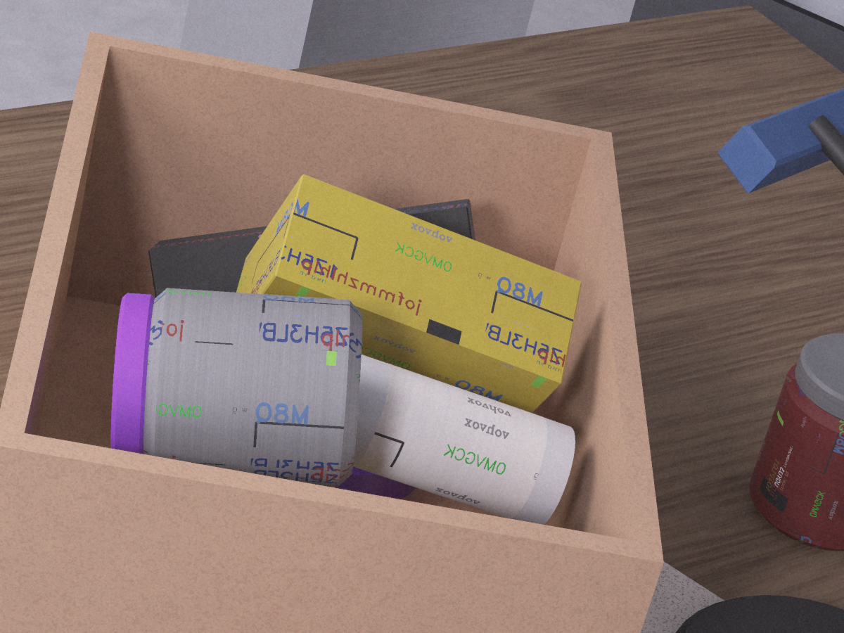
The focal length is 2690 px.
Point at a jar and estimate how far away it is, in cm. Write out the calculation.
Pixel: (240, 382)
Edge pixels: (113, 378), (359, 394)
Span in pixels = √((359 - 113)² + (394 - 378)²) = 247 px
Physical span ≈ 11.0 cm
Distance = focal length · physical span / span in pixels = 2690 · 11.0 / 247 = 119.8 cm
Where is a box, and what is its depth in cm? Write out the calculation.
Pixel: (421, 292)
Edge pixels: (261, 236), (567, 355)
Span in pixels = √((567 - 261)² + (355 - 236)²) = 328 px
Physical span ≈ 16.9 cm
Distance = focal length · physical span / span in pixels = 2690 · 16.9 / 328 = 138.6 cm
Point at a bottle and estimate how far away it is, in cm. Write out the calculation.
Pixel: (460, 444)
Edge pixels: (438, 494), (473, 392)
Span in pixels = √((473 - 438)² + (494 - 392)²) = 108 px
Physical span ≈ 5.3 cm
Distance = focal length · physical span / span in pixels = 2690 · 5.3 / 108 = 132.0 cm
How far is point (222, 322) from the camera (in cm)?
121.5
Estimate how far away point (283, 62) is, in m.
2.730
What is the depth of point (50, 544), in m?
1.192
